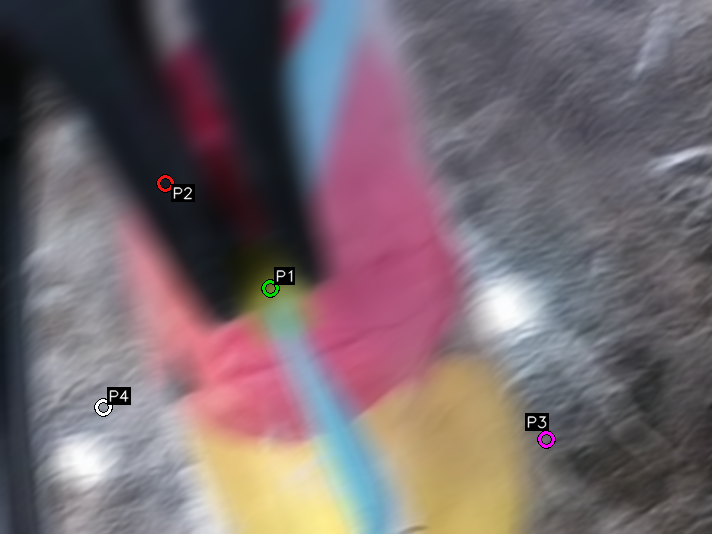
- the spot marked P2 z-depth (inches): 3.7
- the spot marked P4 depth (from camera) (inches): 13.0
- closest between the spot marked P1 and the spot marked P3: spot marked P1
